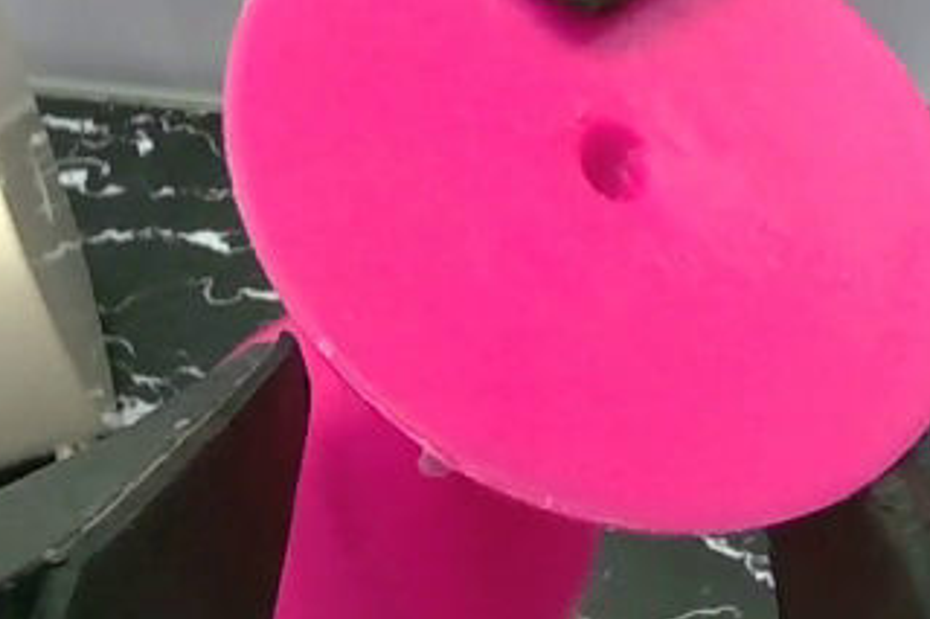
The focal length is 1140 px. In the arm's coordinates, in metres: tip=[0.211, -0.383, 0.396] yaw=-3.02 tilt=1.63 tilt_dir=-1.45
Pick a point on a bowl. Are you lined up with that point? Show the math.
Bowl: at (396, 594)
Spot straight below the gripper: (523, 379)
Error right in the image ~ -0.019 m
Error up in the image ~ -0.009 m
Image right, in the arm's axes = (cos(yaw), sin(yaw)) = (cos(-3.02), sin(-3.02)) = (-0.993, -0.121)
Image up, in the arm's axes = (-sin(yaw), cos(yaw)) = (0.121, -0.993)
Move = error right * image right + error up * image up = -0.019 * (-0.993, -0.121) + (-0.009) * (0.121, -0.993) = (0.018, 0.011) m
Goal = tip + move = (0.211, -0.383) + (0.018, 0.011) = (0.229, -0.372) m
Distance to move = sqrt(0.018**2 + 0.011**2) = 0.021 m
Lined up (within 0.02 m)? 0.021 >= 0.02, so no
